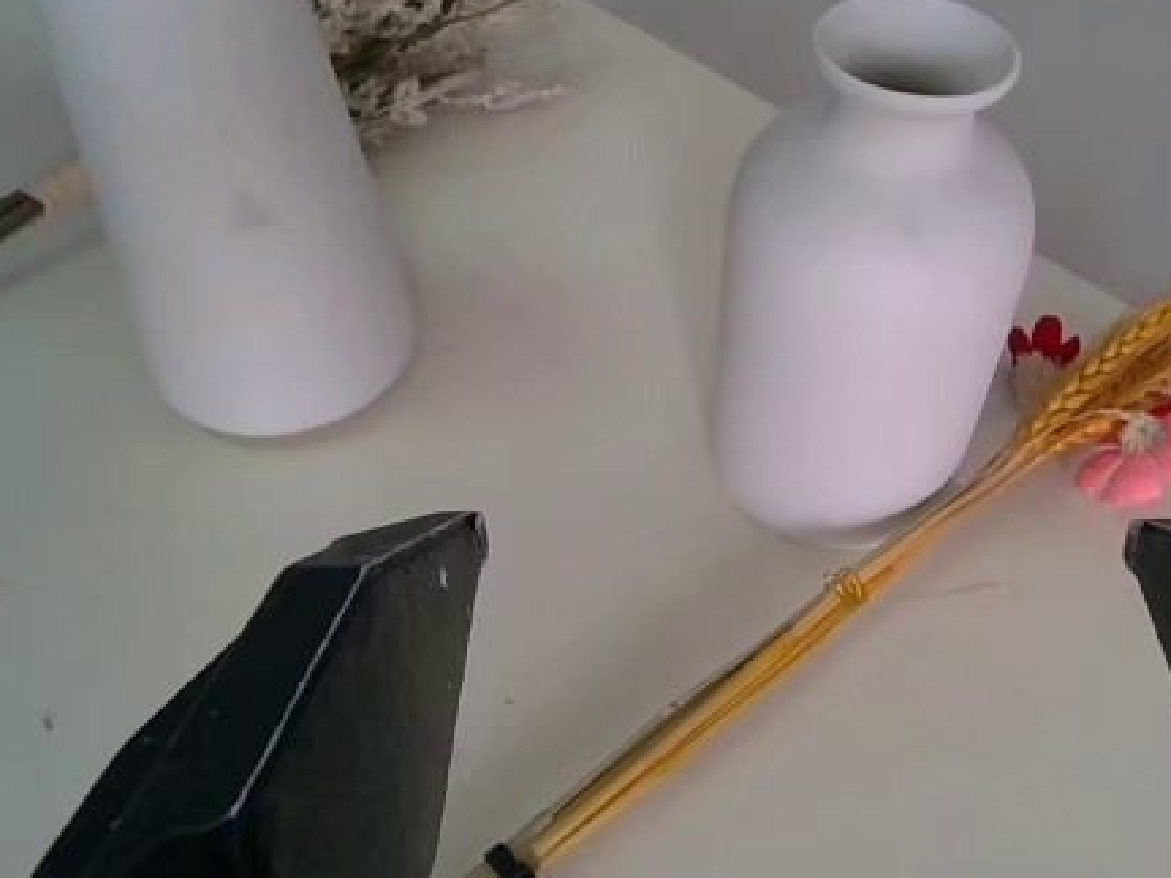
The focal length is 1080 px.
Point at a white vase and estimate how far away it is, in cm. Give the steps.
Pixel: (270, 294)
Opposite edges: (95, 196), (345, 113)
Span in pixels = √((345 − 95)² + (196 − 113)²) = 263 px
Actual span ≈ 6.7 cm
Distance from the camera = focal length × actual span ÷ span in pixels = 1080 × 6.7 ÷ 263 = 27.5 cm
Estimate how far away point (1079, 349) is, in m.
0.367
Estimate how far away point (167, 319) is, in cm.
29.6
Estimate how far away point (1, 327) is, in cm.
35.8
